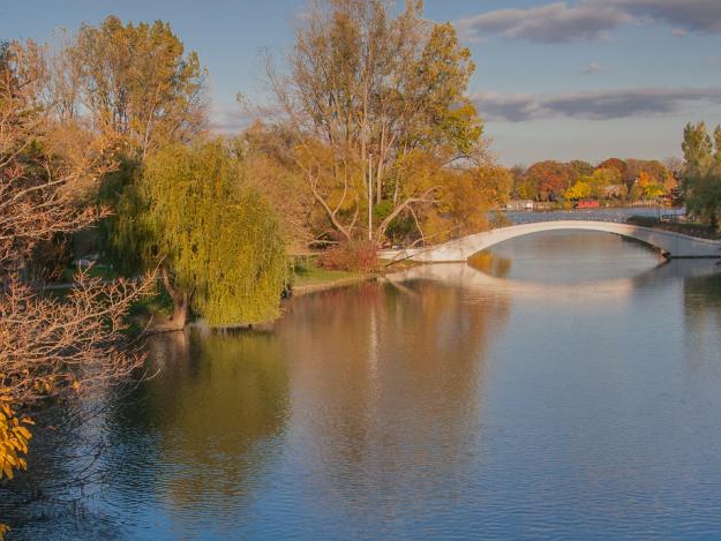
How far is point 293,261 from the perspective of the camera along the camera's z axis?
53.4 metres

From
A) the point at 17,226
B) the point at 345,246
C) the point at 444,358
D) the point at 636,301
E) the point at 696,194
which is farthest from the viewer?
the point at 696,194

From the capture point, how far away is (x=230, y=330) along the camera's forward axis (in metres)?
35.6

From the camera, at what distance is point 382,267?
198 feet

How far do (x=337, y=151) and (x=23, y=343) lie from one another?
4590 cm

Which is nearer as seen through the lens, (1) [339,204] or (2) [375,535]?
(2) [375,535]

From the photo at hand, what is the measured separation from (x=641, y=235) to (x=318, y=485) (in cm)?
5984

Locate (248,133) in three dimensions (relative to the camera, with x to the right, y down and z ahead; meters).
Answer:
(-7.06, -8.66, 64.07)

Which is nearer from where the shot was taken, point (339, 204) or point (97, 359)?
point (97, 359)

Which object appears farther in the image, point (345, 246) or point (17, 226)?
point (345, 246)

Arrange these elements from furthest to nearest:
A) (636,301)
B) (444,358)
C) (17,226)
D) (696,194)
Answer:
1. (696,194)
2. (636,301)
3. (444,358)
4. (17,226)

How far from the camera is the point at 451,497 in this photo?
18450 mm

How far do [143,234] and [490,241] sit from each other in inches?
1618

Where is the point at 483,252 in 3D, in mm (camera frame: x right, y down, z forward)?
(8944, -1414, 77958)

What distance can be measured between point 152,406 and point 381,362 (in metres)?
8.78

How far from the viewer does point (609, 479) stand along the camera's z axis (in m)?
19.7

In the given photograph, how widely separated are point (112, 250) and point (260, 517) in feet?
58.9

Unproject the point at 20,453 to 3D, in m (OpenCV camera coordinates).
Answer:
(-6.08, 3.30, 17.86)

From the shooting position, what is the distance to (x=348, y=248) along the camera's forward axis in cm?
5809

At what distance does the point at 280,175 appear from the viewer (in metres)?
52.0

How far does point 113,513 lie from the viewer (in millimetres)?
17348

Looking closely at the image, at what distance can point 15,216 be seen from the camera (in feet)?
53.2

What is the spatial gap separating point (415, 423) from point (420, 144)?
4134 centimetres
